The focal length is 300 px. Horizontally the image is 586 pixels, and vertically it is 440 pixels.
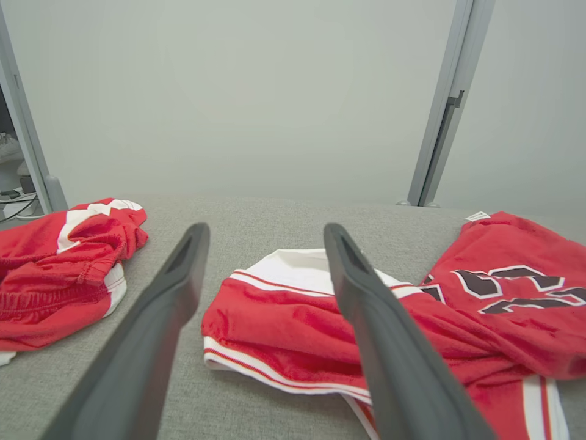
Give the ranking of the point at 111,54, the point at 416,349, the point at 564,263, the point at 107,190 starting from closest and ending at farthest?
the point at 416,349 < the point at 564,263 < the point at 111,54 < the point at 107,190

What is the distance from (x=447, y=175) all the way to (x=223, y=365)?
0.69 metres

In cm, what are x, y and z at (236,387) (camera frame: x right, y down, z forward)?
(-3.7, 11.0, 19.6)

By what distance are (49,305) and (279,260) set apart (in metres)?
0.19

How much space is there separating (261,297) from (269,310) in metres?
0.03

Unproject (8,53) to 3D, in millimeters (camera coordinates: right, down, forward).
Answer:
(-662, -388, 618)

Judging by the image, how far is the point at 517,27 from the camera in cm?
55.3

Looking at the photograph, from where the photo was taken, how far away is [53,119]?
0.69 m

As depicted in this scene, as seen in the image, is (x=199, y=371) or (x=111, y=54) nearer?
(x=199, y=371)

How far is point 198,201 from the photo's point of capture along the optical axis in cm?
43.5

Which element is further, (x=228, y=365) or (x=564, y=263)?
(x=564, y=263)

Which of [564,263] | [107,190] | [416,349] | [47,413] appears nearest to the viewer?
[416,349]

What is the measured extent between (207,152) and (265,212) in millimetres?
384

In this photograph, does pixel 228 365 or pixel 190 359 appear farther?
pixel 190 359

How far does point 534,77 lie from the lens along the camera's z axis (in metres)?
0.59

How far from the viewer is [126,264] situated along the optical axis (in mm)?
292

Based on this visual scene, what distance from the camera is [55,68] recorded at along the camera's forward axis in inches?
24.79

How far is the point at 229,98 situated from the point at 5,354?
23.06 inches

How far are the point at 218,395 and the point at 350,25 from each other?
2.087 ft

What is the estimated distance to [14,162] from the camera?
1.40 metres

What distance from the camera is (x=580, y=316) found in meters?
0.20

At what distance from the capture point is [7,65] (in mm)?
644

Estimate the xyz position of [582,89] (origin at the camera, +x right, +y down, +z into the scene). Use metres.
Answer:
(0.583, -0.262, 0.597)
